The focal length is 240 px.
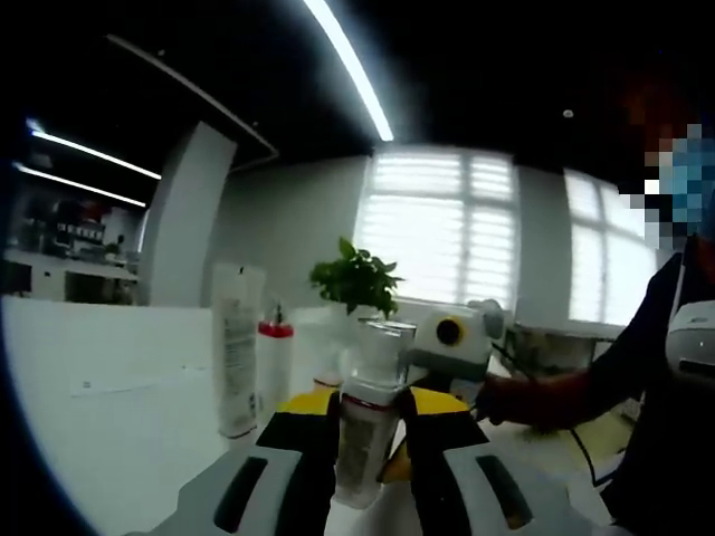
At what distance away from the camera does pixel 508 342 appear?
184.1 centimetres

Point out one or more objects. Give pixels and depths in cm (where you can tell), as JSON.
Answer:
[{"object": "clear pump bottle", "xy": [366, 436]}, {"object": "potted plant", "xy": [360, 279], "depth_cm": 86.9}, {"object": "white tube", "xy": [237, 352], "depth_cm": 16.6}, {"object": "red-capped bottle", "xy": [274, 369], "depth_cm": 23.4}]

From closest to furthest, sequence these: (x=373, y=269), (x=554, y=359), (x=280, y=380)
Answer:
(x=280, y=380) < (x=373, y=269) < (x=554, y=359)

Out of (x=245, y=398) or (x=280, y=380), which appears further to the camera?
(x=280, y=380)

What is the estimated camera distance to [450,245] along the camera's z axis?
2.273 metres

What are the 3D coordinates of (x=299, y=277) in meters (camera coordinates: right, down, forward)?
(-0.791, -0.057, 2.640)

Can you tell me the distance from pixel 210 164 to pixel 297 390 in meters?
2.859

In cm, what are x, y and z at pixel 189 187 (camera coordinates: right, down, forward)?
(-194.6, -103.4, 186.2)

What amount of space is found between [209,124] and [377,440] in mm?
3200

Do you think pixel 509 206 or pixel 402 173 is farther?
pixel 402 173

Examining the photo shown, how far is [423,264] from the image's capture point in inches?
92.03

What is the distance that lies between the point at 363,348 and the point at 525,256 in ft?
8.027

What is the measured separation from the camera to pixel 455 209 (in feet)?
7.504

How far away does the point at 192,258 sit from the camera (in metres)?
2.079

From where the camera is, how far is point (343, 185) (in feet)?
8.639

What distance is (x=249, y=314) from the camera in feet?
0.598

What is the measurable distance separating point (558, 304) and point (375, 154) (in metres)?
2.672

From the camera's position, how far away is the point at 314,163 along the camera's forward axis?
281.2cm
